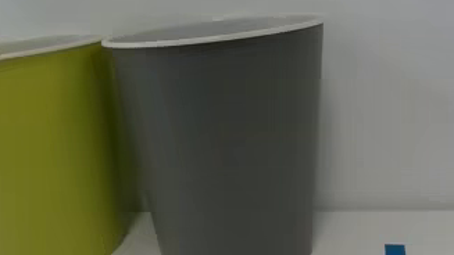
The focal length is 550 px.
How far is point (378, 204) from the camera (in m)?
0.63
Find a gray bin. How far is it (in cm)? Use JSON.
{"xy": [225, 142], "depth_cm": 44.6}
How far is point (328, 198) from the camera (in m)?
0.64
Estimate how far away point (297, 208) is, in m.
0.50
